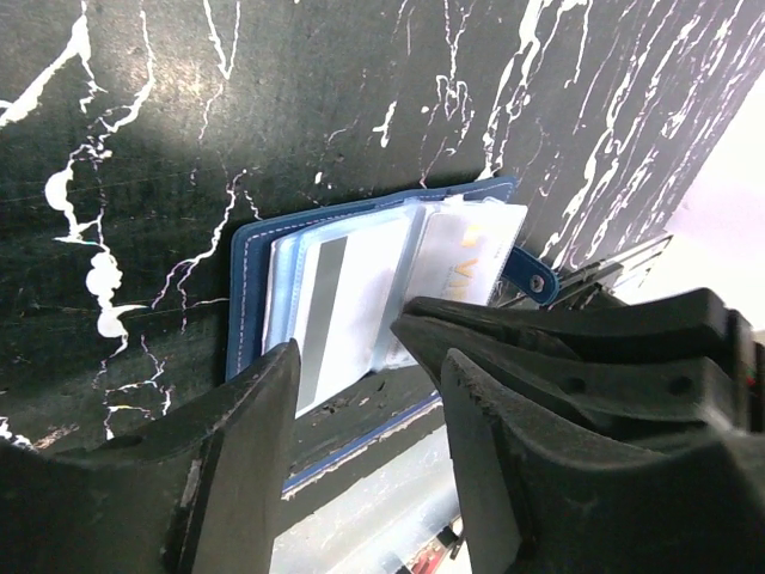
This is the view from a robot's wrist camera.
Operator: What distance lies between the card holder near 254,238 and the tips of the gripper?
Robot: about 0.05 m
